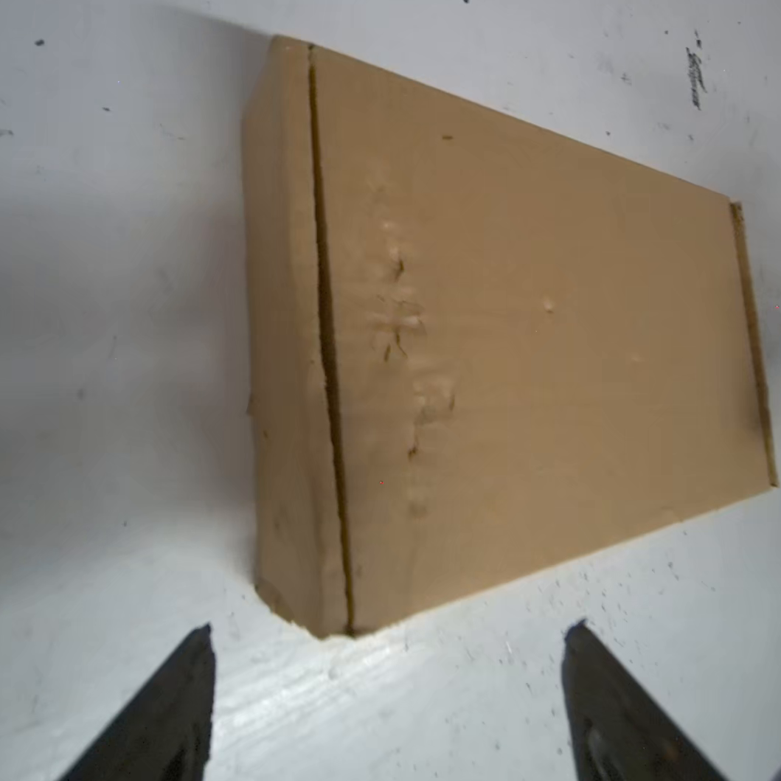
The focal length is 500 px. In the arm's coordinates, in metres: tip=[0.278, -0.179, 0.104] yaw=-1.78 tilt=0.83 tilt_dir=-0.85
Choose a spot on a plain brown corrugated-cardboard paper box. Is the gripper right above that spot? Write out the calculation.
Plain brown corrugated-cardboard paper box: at (509, 392)
Spot straight below the gripper: (233, 567)
Error right in the image ≈ 0.077 m
Error up in the image ≈ 0.054 m
Image right, in the arm's axes = (cos(yaw), sin(yaw)) = (cos(-1.78), sin(-1.78)) = (-0.208, -0.978)
Image up, in the arm's axes = (-sin(yaw), cos(yaw)) = (0.978, -0.208)
Move = error right · image right + error up · image up = 0.077 · (-0.208, -0.978) + 0.054 · (0.978, -0.208) = (0.037, -0.087) m
New position = tip + move = (0.278, -0.179) + (0.037, -0.087) = (0.315, -0.266) m
Distance to move = √(0.037² + (-0.087)²) = 0.095 m
Lined up (within 0.02 m)? 0.095 ≥ 0.02, so no
